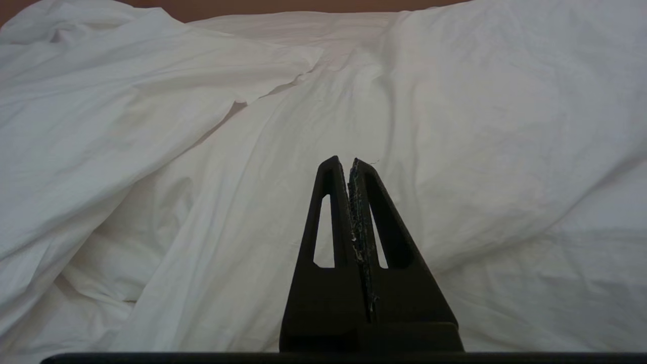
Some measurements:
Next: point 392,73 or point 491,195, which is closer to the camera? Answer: Point 491,195
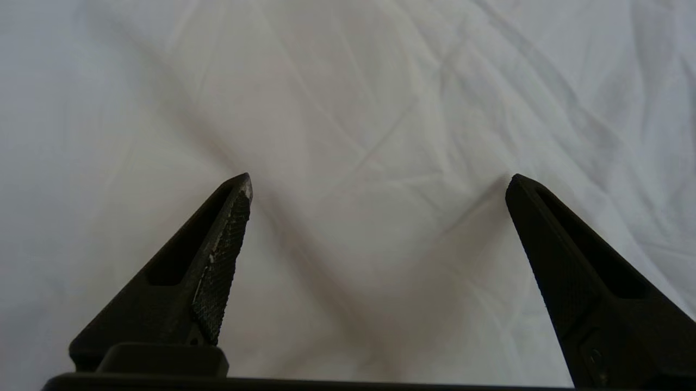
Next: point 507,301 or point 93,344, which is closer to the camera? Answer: Point 93,344
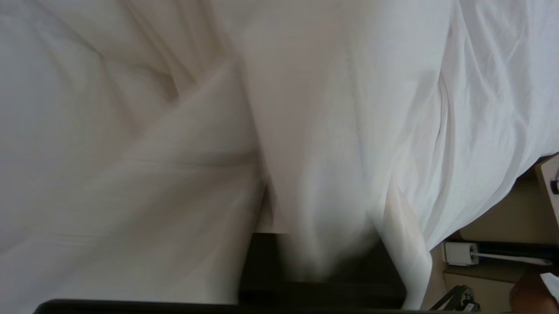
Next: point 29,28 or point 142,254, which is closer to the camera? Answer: Point 142,254
